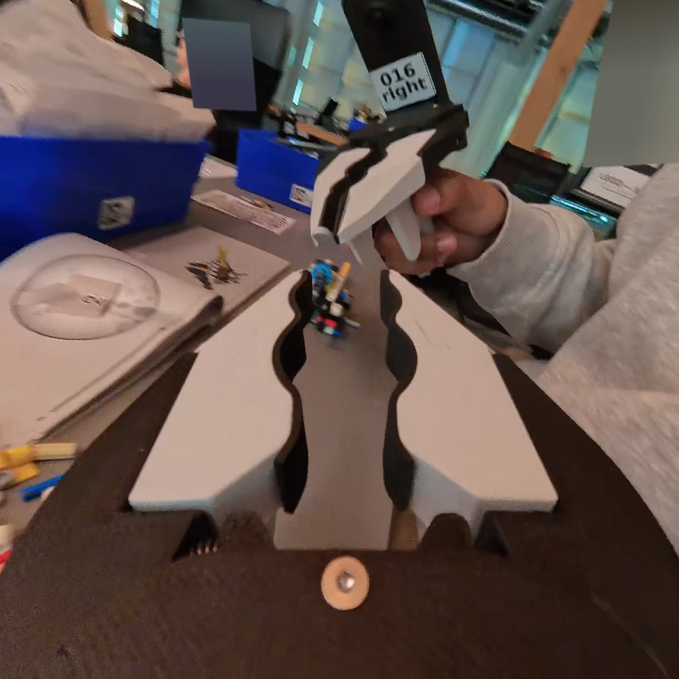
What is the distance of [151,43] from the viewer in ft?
10.662

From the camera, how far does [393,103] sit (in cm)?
27.2

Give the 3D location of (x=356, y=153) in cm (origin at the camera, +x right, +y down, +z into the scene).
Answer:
(1.0, -11.6, 23.7)

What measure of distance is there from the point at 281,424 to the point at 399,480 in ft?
0.081

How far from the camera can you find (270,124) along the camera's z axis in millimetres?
4575

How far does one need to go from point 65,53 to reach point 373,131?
0.250m

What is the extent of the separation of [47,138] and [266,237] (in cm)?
30.7

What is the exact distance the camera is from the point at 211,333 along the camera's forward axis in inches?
12.88

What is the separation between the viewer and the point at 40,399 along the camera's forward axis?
21.8 cm

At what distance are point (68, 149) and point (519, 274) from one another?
0.374 meters

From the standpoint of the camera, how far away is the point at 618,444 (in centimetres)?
23.1

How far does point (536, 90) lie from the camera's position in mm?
2522

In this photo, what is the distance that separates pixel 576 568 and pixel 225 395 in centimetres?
6.5

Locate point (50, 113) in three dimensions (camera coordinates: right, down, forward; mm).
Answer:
(-207, -164, 283)

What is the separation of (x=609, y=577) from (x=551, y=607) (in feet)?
0.042

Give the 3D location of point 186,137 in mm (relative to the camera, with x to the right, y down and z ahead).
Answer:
(-170, -227, 434)

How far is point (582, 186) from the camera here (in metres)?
0.821

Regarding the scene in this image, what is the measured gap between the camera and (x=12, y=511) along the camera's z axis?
0.176 metres
